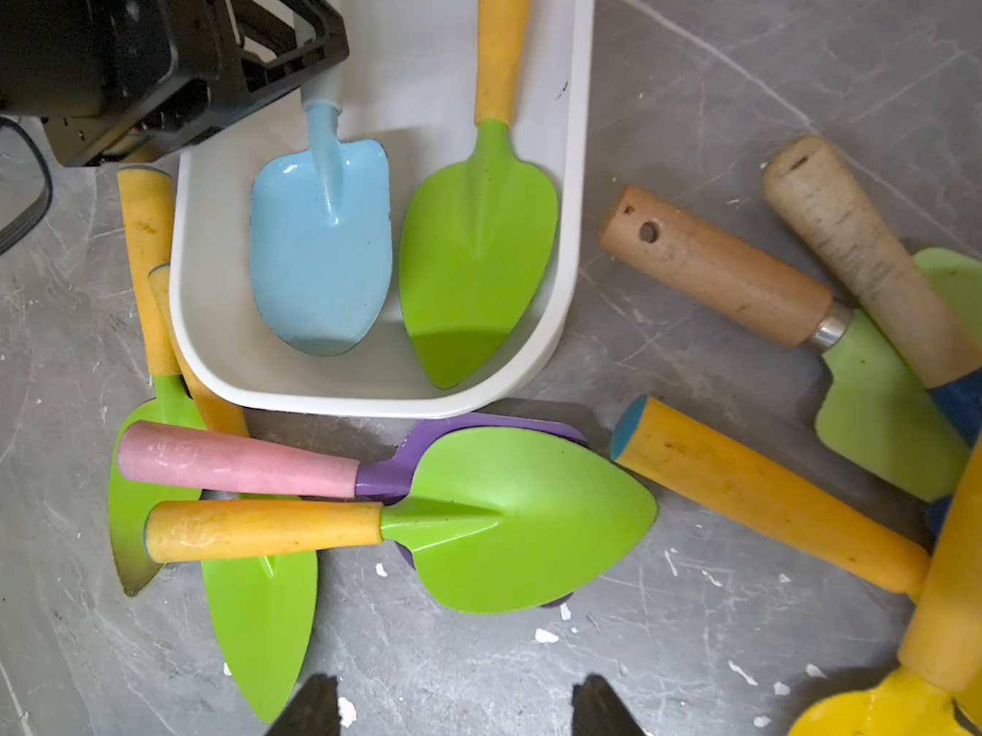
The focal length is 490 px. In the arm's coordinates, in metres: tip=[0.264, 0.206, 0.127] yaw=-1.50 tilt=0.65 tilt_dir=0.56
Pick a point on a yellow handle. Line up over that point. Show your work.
Yellow handle: at (497, 47)
Where the gripper would land: (532, 586)
Error right in the image ≈ -0.011 m
Error up in the image ≈ 0.205 m
Image right, in the arm's axes = (cos(yaw), sin(yaw)) = (cos(-1.50), sin(-1.50)) = (0.071, -0.997)
Image up, in the arm's axes = (-sin(yaw), cos(yaw)) = (0.997, 0.071)
Move = error right · image right + error up · image up = -0.011 · (0.071, -0.997) + 0.205 · (0.997, 0.071) = (0.204, 0.026) m
New position = tip + move = (0.264, 0.206) + (0.204, 0.026) = (0.468, 0.232) m
Length of the move = √(0.204² + 0.026²) = 0.206 m
Lined up already (within 0.02 m)? 0.206 ≥ 0.02, so no
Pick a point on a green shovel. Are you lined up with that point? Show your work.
Green shovel: at (521, 515)
Where the gripper would land: (532, 586)
Error right in the image ≈ -0.006 m
Error up in the image ≈ 0.026 m
Image right, in the arm's axes = (cos(yaw), sin(yaw)) = (cos(-1.50), sin(-1.50)) = (0.071, -0.997)
Image up, in the arm's axes = (-sin(yaw), cos(yaw)) = (0.997, 0.071)
Move = error right · image right + error up · image up = -0.006 · (0.071, -0.997) + 0.026 · (0.997, 0.071) = (0.025, 0.008) m
New position = tip + move = (0.264, 0.206) + (0.025, 0.008) = (0.289, 0.214) m
Length of the move = √(0.025² + 0.008²) = 0.026 m
Lined up (within 0.02 m)? 0.026 ≥ 0.02, so no
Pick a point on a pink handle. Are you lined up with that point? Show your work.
Pink handle: at (164, 454)
Where the gripper would land: (532, 586)
Error right in the image ≈ -0.151 m
Error up in the image ≈ 0.048 m
Image right, in the arm's axes = (cos(yaw), sin(yaw)) = (cos(-1.50), sin(-1.50)) = (0.071, -0.997)
Image up, in the arm's axes = (-sin(yaw), cos(yaw)) = (0.997, 0.071)
Move = error right · image right + error up · image up = -0.151 · (0.071, -0.997) + 0.048 · (0.997, 0.071) = (0.037, 0.154) m
New position = tip + move = (0.264, 0.206) + (0.037, 0.154) = (0.301, 0.360) m
Length of the move = √(0.037² + 0.154²) = 0.158 m
Lined up (within 0.02 m)? 0.158 ≥ 0.02, so no
